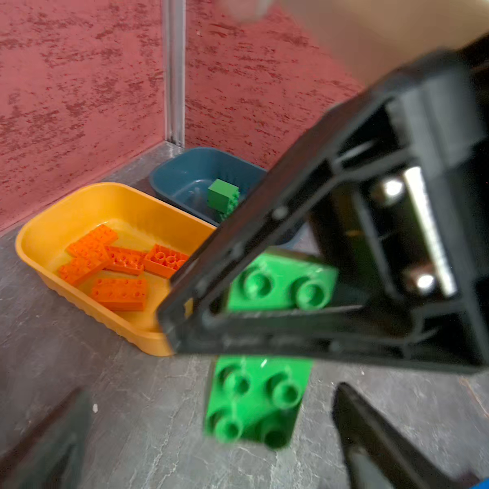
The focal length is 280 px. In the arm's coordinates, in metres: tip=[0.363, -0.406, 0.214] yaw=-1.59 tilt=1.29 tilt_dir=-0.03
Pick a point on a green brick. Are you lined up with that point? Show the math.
Green brick: pixel (259, 386)
Going straight down, the gripper lands at: (209, 402)
Gap right in the picture ≈ 0.015 m
Gap up in the picture ≈ 0.001 m
Picture right, in the arm's axes = (cos(yaw), sin(yaw)) = (cos(-1.59), sin(-1.59)) = (-0.019, -1.000)
Picture up, in the arm's axes = (-sin(yaw), cos(yaw)) = (1.000, -0.019)
Move = gap right × picture right + gap up × picture up = 0.015 × (-0.019, -1.000) + 0.001 × (1.000, -0.019) = (0.001, -0.015) m
Target = tip + move = (0.363, -0.406) + (0.001, -0.015) = (0.364, -0.421) m
Length of the move = √(0.001² + (-0.015)²) = 0.015 m
Lined up (within 0.02 m)? 0.015 < 0.02, so yes
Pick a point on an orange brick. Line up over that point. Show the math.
Orange brick: pixel (121, 294)
Going straight down, the gripper lands at: (209, 402)
Gap right in the picture ≈ -0.093 m
Gap up in the picture ≈ 0.166 m
Picture right, in the arm's axes = (cos(yaw), sin(yaw)) = (cos(-1.59), sin(-1.59)) = (-0.019, -1.000)
Picture up, in the arm's axes = (-sin(yaw), cos(yaw)) = (1.000, -0.019)
Move = gap right × picture right + gap up × picture up = -0.093 × (-0.019, -1.000) + 0.166 × (1.000, -0.019) = (0.168, 0.090) m
Target = tip + move = (0.363, -0.406) + (0.168, 0.090) = (0.531, -0.316) m
Length of the move = √(0.168² + 0.090²) = 0.191 m
Lined up already (within 0.02 m)? 0.191 ≥ 0.02, so no
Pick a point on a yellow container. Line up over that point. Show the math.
Yellow container: pixel (145, 221)
Going straight down, the gripper lands at: (209, 402)
Gap right in the picture ≈ -0.086 m
Gap up in the picture ≈ 0.290 m
Picture right, in the arm's axes = (cos(yaw), sin(yaw)) = (cos(-1.59), sin(-1.59)) = (-0.019, -1.000)
Picture up, in the arm's axes = (-sin(yaw), cos(yaw)) = (1.000, -0.019)
Move = gap right × picture right + gap up × picture up = -0.086 × (-0.019, -1.000) + 0.290 × (1.000, -0.019) = (0.292, 0.080) m
Target = tip + move = (0.363, -0.406) + (0.292, 0.080) = (0.655, -0.326) m
Length of the move = √(0.292² + 0.080²) = 0.303 m
Lined up already (within 0.02 m)? 0.303 ≥ 0.02, so no
